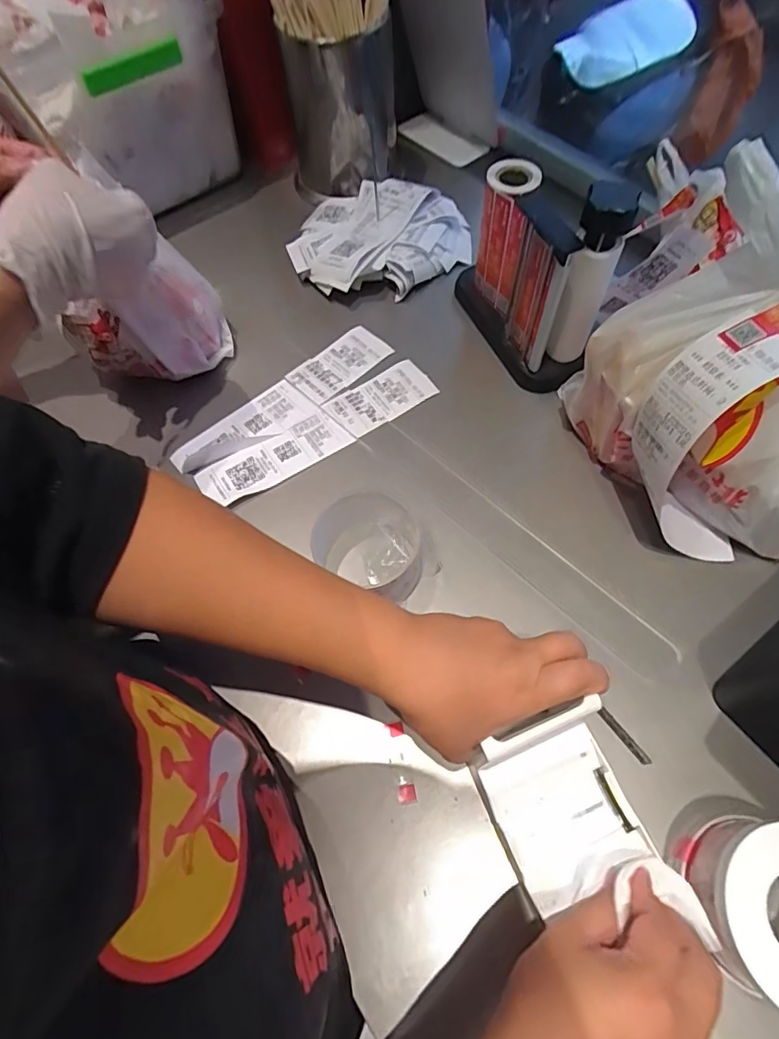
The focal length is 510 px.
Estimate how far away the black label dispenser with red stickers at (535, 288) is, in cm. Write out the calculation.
Edges: (597, 182), (535, 393)
True size ≈ 20.7 cm
Apparent size = √((597 − 535)² + (393 − 182)²) = 220 px
Distance = focal length × true size / apparent size = 510 × 20.7 / 220 = 48.0 cm
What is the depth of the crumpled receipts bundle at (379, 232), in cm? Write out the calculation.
Edges: (286, 244), (471, 244)
True size ≈ 21.4 cm
Apparent size = 471 − 286 = 185 px
Distance = focal length × true size / apparent size = 510 × 21.4 / 185 = 59.0 cm
